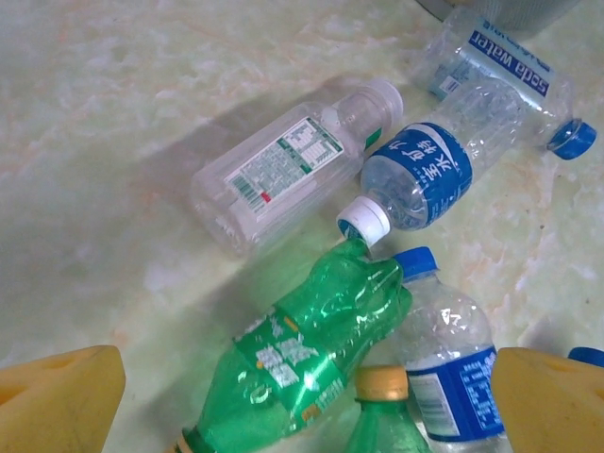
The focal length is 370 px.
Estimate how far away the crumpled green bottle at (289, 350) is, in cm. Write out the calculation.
True span ≈ 5.5 cm
Opposite edges: (260, 320), (335, 397)
Span in the image = √((335 - 260)² + (397 - 320)²) = 107 px
Distance from the camera = focal length · true span / span in the image = 370 · 5.5 / 107 = 19.0 cm
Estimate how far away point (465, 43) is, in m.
0.28
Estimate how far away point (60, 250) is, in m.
0.22
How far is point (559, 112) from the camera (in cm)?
29.3
